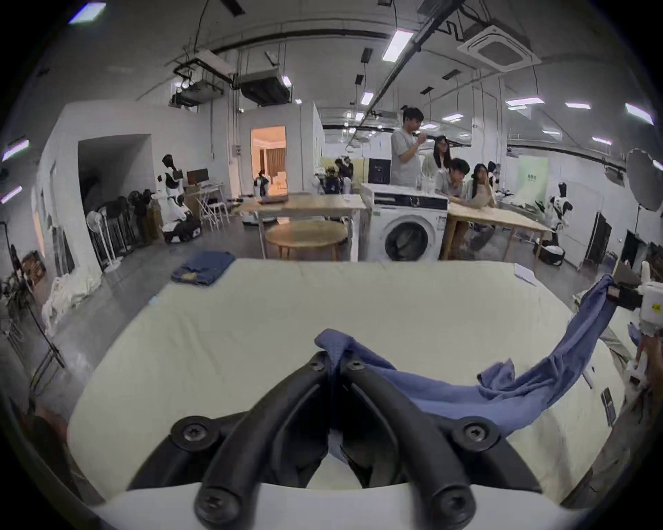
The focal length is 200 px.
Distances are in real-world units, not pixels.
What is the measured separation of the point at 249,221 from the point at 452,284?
11.351 feet

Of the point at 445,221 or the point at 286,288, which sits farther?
the point at 445,221

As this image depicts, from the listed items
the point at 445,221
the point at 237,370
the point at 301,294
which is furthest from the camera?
the point at 445,221

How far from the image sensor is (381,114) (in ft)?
21.46

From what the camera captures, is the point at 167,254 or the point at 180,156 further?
the point at 180,156

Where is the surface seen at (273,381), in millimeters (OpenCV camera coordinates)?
(-133, 264, 385)

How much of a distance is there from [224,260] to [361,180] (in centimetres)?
705.6

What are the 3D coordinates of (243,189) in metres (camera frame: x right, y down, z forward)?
(-2.830, -2.432, 5.623)

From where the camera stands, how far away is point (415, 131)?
160.3 cm

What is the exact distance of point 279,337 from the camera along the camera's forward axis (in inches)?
19.92

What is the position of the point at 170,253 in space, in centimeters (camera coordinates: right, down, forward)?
(-257.4, -19.4, 246.0)

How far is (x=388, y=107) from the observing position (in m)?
6.36

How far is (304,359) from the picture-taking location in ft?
1.46

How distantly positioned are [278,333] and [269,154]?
266.09 inches

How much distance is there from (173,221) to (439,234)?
390.4 centimetres

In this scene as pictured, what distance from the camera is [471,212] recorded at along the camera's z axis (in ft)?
4.56

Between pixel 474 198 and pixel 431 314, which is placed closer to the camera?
pixel 431 314

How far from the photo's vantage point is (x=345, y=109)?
6390 mm

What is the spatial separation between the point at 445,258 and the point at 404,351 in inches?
53.13

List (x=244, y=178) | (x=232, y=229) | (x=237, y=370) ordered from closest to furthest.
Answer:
(x=237, y=370)
(x=232, y=229)
(x=244, y=178)

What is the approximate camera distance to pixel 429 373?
39.4 centimetres

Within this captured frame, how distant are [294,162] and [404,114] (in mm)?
4620

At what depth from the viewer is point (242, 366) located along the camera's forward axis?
16.19 inches
